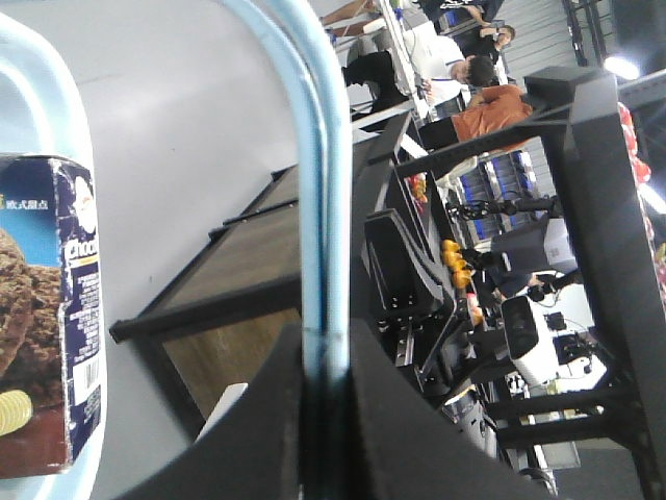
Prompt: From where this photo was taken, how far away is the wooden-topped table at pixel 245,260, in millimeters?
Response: about 1541 mm

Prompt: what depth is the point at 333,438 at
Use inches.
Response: about 3.7 in

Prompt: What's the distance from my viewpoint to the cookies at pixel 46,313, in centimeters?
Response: about 21.0 cm

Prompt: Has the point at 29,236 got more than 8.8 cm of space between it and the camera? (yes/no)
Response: yes

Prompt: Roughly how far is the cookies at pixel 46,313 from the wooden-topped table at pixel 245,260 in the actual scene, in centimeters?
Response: about 133.8 cm

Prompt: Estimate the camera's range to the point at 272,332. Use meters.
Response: about 1.246 m

